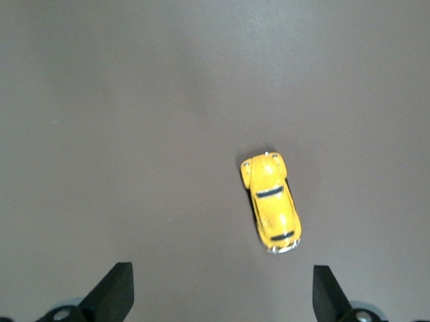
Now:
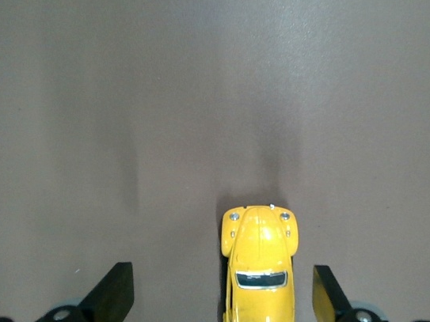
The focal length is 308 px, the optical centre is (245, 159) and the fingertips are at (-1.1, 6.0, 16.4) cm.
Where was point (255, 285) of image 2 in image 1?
[267, 196]
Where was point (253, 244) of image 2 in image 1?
[260, 175]
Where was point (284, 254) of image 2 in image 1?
[279, 176]
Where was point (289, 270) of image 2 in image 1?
[284, 184]
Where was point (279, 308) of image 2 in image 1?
[283, 203]
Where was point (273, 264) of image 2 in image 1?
[274, 183]
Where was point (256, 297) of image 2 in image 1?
[269, 201]
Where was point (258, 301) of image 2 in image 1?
[271, 203]
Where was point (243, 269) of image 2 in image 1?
[258, 190]
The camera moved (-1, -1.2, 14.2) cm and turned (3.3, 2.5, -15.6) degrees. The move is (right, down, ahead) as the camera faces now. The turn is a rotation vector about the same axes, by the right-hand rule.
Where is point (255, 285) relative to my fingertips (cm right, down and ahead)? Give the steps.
Match in image 1: (267, 196)
Lens distortion: small
Without the rotation = (267, 196) rotated by (-3.3, -2.5, 15.6) degrees = (241, 217)
Disparity in y = 217 − 285 = -68 px
Pixels from centre = 217 − 159 = 58 px
Depth = (focal length × move down − pixels from centre × move ahead) ÷ disparity = (308 × (-1.2) − 58 × 14.2) ÷ (-68) = (-369.6 − 823.6) ÷ (-68) = -1193.2 ÷ (-68) = 17.5 cm
Right of the camera = (x − centre x) × depth ÷ focal length = (255 − 245) × 17.5 ÷ 308 = 0.6 cm
Down from the camera = (y − centre y) × depth ÷ focal length = (285 − 159) × 17.5 ÷ 308 = 7.2 cm
From the fingertips = (right, down, depth) − fingertips = (0.6, 7.2, 17.5) − (-1.1, 6.0, 16.4) = (1.7, 1.2, 1.1) cm
Between the fingers? maybe
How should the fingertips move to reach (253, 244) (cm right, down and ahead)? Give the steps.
Match in image 1: (260, 175)
Lens distortion: small
Without the rotation = (260, 175) rotated by (-3.3, -2.5, 15.6) degrees = (239, 194)
Disparity in y = 194 − 244 = -50 px
Pixels from centre = 194 − 159 = 35 px
Depth = (focal length × move down − pixels from centre × move ahead) ÷ disparity = (308 × (-1.2) − 35 × 14.2) ÷ (-50) = (-369.6 − 497) ÷ (-50) = -866.6 ÷ (-50) = 17.3 cm
Right of the camera = (x − centre x) × depth ÷ focal length = (253 − 245) × 17.3 ÷ 308 = 0.4 cm
Down from the camera = (y − centre y) × depth ÷ focal length = (244 − 159) × 17.3 ÷ 308 = 4.8 cm
From the fingertips = (right, down, depth) − fingertips = (0.4, 4.8, 17.3) − (-1.1, 6.0, 16.4) = (1.5, -1.2, 0.9) cm
Between the fingers? maybe
